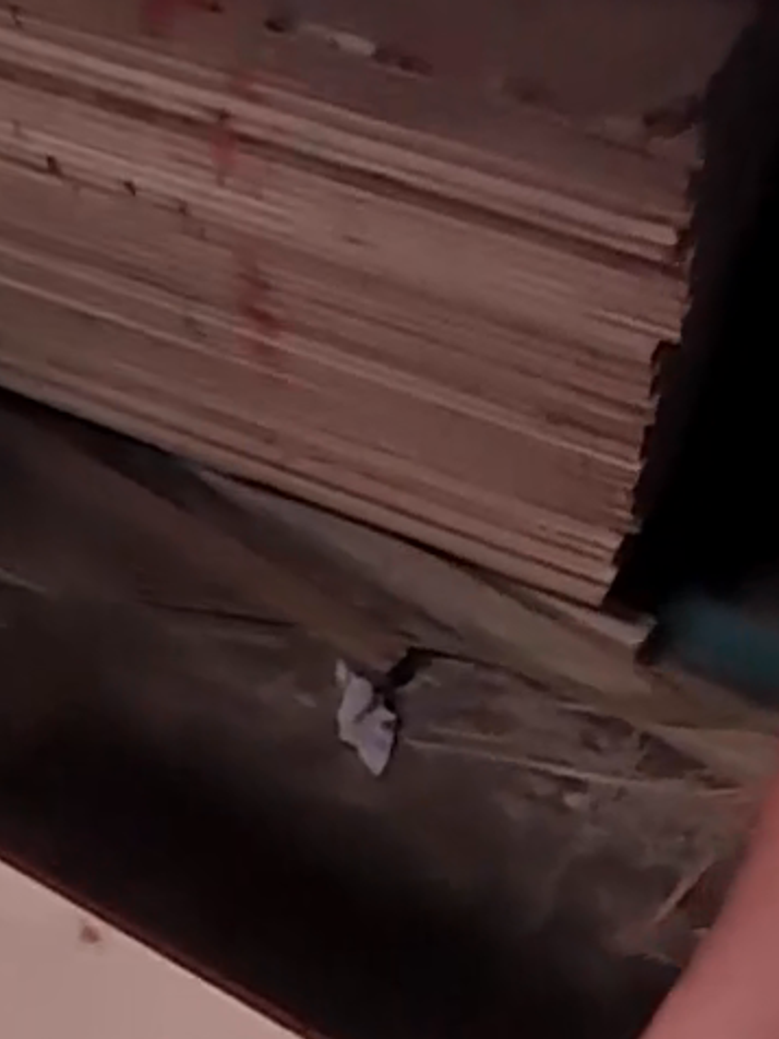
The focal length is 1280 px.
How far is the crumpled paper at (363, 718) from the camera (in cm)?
166.6
